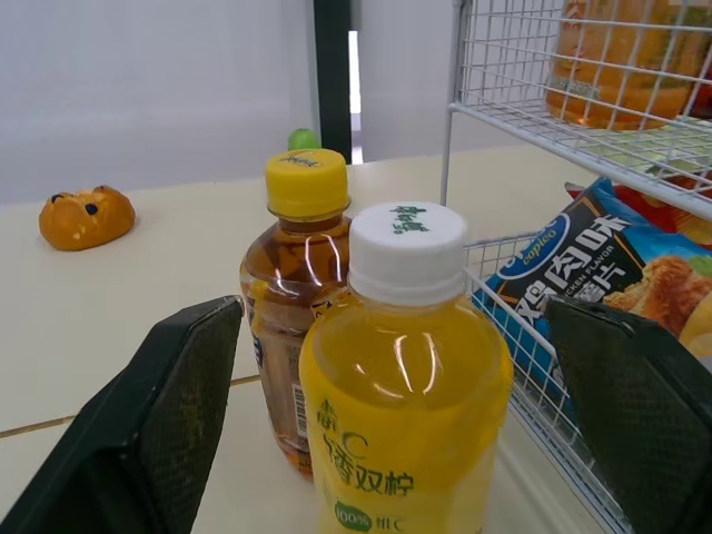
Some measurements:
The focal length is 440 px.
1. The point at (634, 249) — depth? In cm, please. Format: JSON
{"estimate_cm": 20.5}
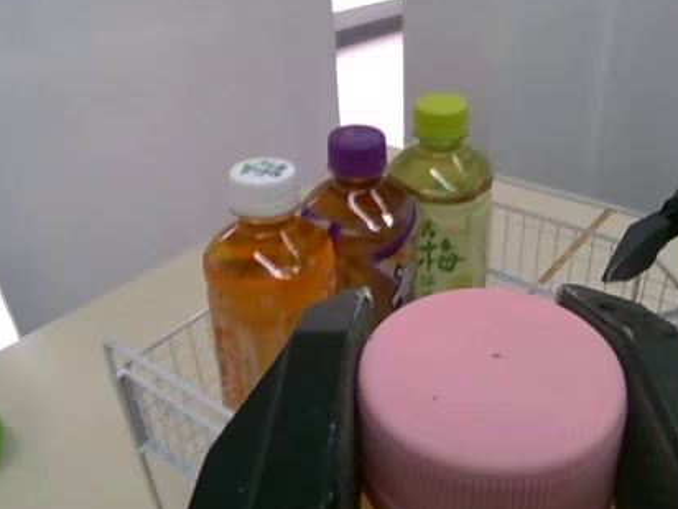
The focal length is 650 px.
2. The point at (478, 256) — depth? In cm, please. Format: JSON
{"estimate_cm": 36.8}
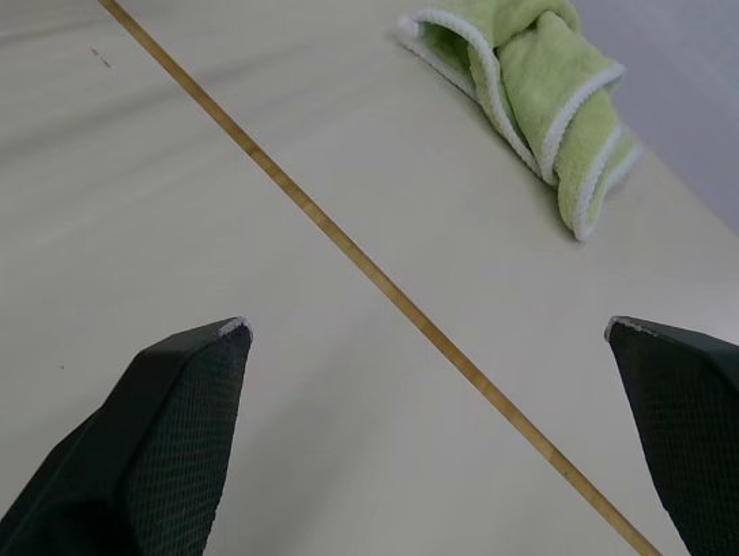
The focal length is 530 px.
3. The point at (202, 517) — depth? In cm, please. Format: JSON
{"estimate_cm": 7.5}
